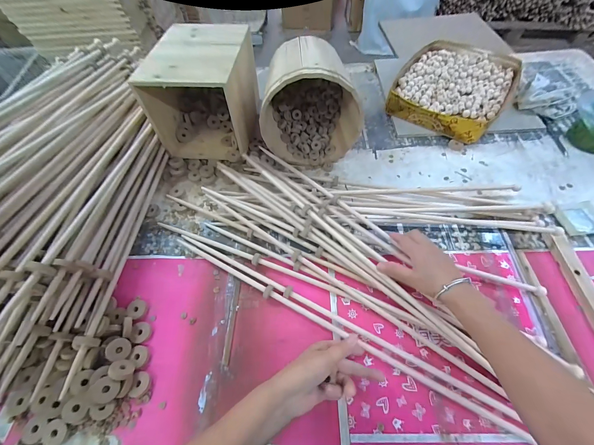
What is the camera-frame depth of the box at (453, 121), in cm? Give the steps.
Edge pixels: (403, 65), (508, 105)
Actual span across the view ~ 33.8 cm
Span in the image = sqrt((508 - 403)**2 + (105 - 65)**2) = 112 px
Focal length ~ 250 px
Depth = focal length * actual span / span in the image = 250 * 33.8 / 112 = 75.4 cm
